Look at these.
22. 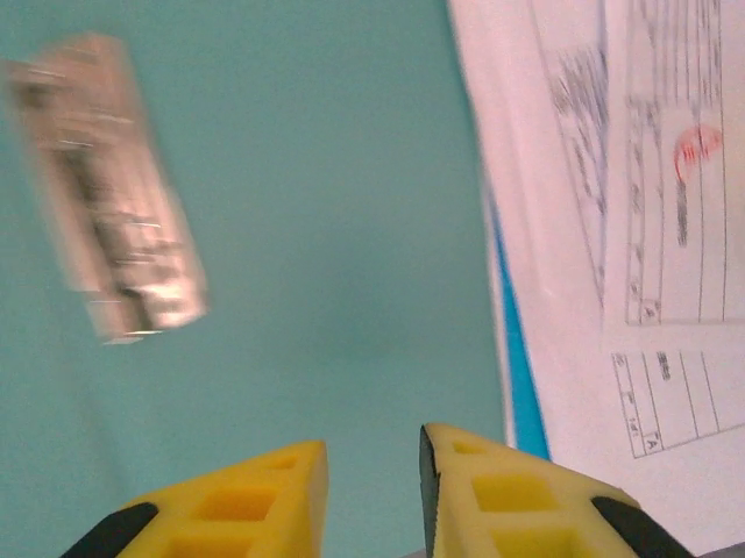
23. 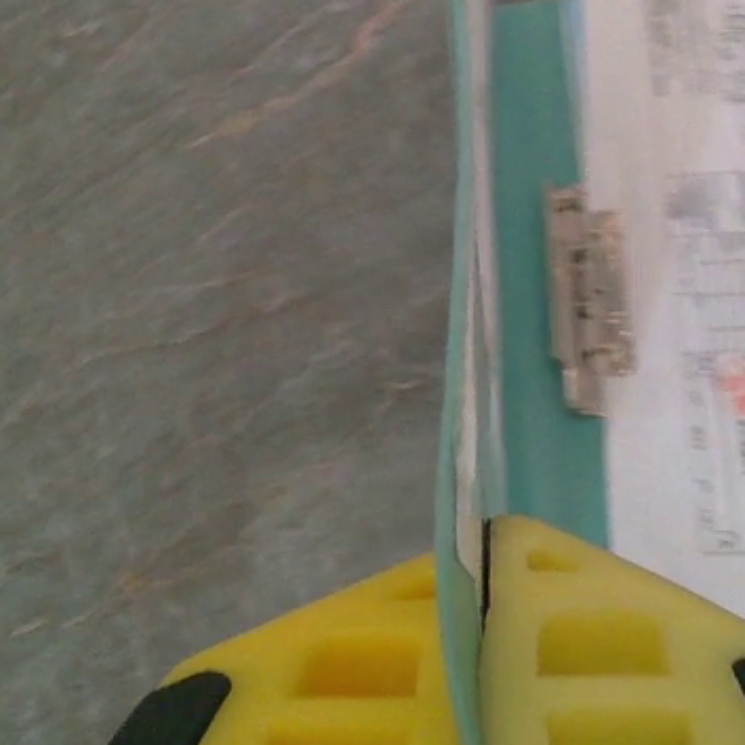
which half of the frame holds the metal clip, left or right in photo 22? left
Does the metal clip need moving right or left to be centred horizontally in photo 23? left
